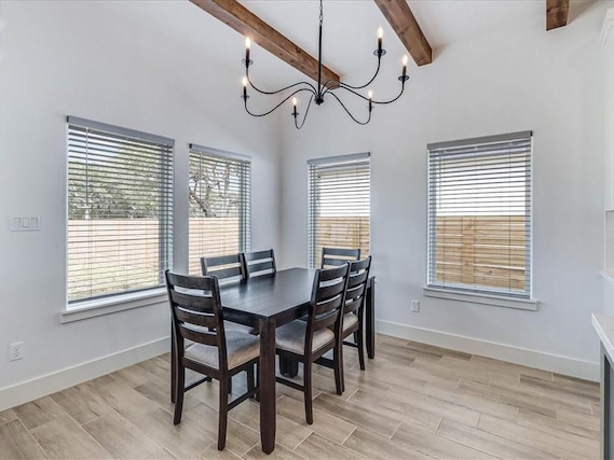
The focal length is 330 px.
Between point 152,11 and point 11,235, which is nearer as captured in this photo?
point 11,235

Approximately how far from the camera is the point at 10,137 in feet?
7.23

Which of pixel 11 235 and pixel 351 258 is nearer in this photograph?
pixel 11 235

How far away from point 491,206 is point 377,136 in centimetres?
137

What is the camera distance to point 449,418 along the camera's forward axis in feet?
7.17

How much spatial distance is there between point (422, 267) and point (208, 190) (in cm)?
241

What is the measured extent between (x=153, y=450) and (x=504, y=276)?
3037 millimetres

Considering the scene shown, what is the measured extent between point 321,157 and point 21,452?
11.8 feet

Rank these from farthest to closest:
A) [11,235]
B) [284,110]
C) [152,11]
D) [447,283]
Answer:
[284,110] > [447,283] > [152,11] > [11,235]

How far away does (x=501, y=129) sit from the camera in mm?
3031

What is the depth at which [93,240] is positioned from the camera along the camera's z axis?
2.69 m

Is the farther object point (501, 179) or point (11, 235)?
point (501, 179)

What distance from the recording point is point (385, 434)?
202 cm

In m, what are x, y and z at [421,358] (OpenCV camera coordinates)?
(1.06, 1.19, 3.11)

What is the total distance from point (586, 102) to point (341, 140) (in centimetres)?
222

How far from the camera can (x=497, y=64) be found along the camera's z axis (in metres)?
3.05

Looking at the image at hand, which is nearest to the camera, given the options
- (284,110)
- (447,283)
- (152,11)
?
(152,11)

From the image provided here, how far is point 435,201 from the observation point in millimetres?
3403

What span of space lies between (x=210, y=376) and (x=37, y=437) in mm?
1092

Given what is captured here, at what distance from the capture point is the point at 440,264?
3.41m

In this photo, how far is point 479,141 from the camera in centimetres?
312

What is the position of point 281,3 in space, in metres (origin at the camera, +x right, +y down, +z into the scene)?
(-0.21, -1.79, 2.64)

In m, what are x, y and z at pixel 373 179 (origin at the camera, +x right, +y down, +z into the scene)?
(0.74, -0.57, 3.75)
